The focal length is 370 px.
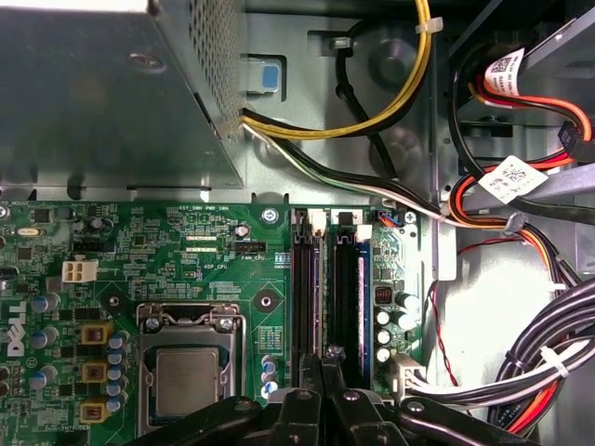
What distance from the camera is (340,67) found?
0.204 metres

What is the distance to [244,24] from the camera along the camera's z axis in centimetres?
19.4

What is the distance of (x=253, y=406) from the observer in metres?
0.098

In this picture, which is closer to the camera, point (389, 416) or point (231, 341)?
point (389, 416)

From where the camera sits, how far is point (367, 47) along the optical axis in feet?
0.678

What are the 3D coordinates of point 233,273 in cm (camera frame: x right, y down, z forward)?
(-3.1, 2.3, 18.6)

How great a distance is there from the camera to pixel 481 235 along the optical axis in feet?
0.683

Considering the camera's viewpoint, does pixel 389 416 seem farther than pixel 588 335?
No

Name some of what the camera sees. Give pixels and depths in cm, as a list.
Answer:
- motherboard (187, 252): 18.5 cm

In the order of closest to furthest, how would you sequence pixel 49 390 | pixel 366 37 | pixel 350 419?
pixel 350 419
pixel 49 390
pixel 366 37

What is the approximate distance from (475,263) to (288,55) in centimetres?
15.8

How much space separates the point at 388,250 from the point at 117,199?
0.468 ft

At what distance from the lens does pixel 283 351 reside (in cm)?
18.6

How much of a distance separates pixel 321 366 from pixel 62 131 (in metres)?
0.109

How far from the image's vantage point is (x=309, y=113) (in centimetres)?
20.3

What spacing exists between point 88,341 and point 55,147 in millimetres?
101

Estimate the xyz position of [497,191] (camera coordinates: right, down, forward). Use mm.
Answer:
(73, -13, 132)

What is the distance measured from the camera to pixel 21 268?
180mm
